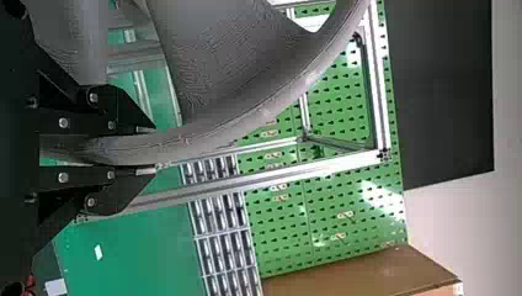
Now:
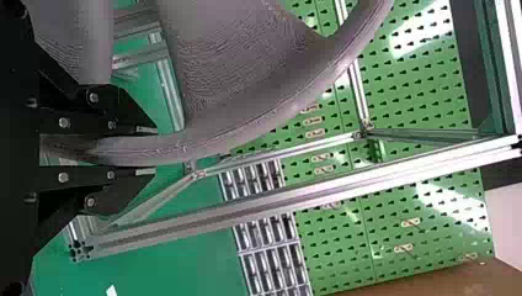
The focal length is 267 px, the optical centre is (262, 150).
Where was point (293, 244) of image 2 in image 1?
[244, 230]
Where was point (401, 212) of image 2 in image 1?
[339, 206]
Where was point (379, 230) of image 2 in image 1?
[319, 220]
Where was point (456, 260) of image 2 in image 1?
[378, 247]
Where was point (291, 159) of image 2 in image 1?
[247, 155]
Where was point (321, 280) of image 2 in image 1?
[268, 263]
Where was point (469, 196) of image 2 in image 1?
[392, 194]
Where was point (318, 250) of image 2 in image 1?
[266, 237]
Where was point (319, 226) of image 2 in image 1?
[268, 216]
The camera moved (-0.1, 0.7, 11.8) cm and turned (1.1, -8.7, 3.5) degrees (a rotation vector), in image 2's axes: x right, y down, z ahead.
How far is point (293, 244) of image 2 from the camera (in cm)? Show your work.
Match in image 1: (244, 230)
Lens distortion: small
With the camera's turn undone = (244, 230) rotated by (-1.1, 8.7, -3.5) degrees = (290, 236)
Parallax in y = 236 - 244 = -8 px, too small to triangulate
Depth by eye ≈ 93.9 cm
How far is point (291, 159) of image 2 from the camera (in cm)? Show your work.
Match in image 1: (247, 155)
Lens distortion: small
With the camera's turn undone = (247, 155) rotated by (-1.1, 8.7, -3.5) degrees = (288, 160)
Parallax in x = 288 - 291 = -3 px, too small to triangulate
Depth by eye ≈ 107.3 cm
